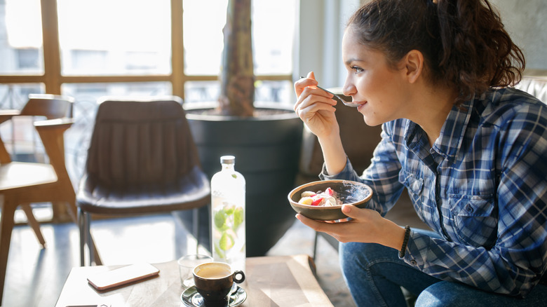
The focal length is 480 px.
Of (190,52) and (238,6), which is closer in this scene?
(238,6)

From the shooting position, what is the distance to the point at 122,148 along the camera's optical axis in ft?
7.48

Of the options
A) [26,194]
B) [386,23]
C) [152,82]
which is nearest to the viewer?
[386,23]

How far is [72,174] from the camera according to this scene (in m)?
3.09

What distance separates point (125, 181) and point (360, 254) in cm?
132

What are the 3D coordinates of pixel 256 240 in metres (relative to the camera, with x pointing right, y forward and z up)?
(-0.08, 2.33, -0.42)

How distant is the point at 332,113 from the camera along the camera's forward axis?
4.28 feet

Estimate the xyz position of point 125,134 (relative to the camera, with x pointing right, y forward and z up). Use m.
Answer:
(-0.71, 2.28, 0.09)

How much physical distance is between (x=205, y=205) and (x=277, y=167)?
39 centimetres

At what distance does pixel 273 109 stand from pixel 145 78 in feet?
2.87

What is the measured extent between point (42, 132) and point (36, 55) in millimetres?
933

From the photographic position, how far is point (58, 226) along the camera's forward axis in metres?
2.89

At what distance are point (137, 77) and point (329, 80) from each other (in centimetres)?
125

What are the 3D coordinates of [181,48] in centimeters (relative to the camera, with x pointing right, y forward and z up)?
(-58, 302, 67)

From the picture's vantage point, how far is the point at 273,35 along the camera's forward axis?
3301 mm

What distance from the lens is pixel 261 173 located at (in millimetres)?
2260

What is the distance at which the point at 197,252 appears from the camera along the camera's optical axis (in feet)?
7.39

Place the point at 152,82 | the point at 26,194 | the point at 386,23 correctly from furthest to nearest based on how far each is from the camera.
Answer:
the point at 152,82 → the point at 26,194 → the point at 386,23

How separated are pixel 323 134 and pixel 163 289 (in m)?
0.59

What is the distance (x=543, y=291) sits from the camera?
103 cm

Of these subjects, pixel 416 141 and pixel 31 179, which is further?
pixel 31 179

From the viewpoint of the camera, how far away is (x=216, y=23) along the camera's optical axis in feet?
10.3
